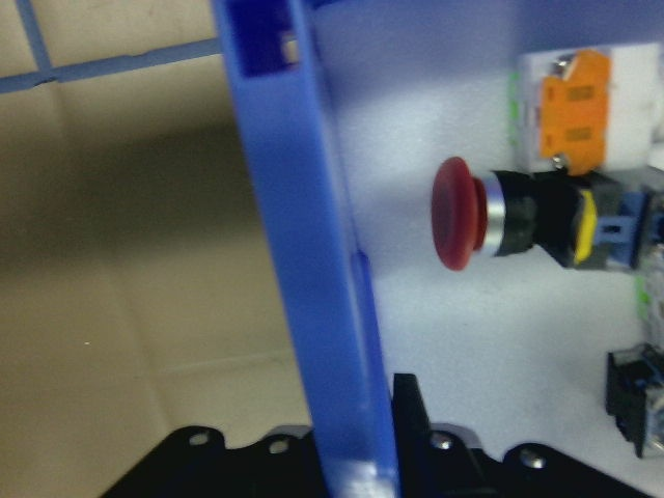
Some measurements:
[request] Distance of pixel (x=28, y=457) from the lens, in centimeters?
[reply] Approximately 39.5 centimetres.
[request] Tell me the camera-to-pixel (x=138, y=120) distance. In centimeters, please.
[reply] Approximately 31.3 centimetres.
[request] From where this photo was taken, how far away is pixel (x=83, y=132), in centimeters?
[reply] Approximately 31.5 centimetres.
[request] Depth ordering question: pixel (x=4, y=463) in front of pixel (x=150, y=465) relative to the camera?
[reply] No.
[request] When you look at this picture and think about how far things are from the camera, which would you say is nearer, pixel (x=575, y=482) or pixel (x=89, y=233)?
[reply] Pixel (x=575, y=482).
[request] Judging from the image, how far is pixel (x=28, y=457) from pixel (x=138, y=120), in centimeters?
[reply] Approximately 29.6 centimetres.
